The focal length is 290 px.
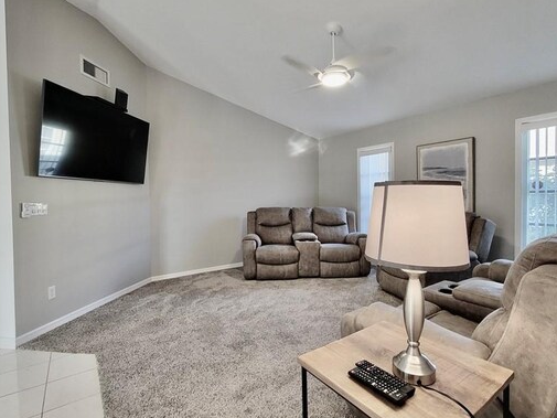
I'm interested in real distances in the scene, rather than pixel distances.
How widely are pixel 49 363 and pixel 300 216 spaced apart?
350cm

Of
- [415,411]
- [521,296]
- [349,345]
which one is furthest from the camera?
[349,345]

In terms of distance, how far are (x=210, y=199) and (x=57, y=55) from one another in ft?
8.11

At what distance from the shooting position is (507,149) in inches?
131

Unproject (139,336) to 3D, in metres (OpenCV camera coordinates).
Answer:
(-1.19, 1.11, 2.58)

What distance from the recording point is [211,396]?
5.82ft

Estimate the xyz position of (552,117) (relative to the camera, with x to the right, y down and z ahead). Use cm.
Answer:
(302, -101, 296)

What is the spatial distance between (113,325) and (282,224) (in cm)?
273

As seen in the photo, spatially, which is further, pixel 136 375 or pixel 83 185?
pixel 83 185

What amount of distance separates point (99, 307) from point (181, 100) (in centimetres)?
295

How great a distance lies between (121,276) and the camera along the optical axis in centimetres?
366

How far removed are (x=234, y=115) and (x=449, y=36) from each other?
3316 millimetres

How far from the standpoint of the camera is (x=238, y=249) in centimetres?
505

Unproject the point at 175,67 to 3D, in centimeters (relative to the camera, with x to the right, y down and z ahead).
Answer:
(-137, -191, 398)

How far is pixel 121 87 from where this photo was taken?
367 cm

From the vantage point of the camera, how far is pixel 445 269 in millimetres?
854

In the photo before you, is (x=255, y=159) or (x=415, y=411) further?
(x=255, y=159)

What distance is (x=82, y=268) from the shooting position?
3116 millimetres

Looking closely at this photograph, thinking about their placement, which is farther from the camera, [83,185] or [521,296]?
[83,185]

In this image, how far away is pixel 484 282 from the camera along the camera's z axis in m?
1.92

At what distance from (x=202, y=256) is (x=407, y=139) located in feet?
12.3

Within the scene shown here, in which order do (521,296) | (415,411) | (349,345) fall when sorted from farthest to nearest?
(349,345), (521,296), (415,411)

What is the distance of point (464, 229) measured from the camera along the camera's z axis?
895 millimetres
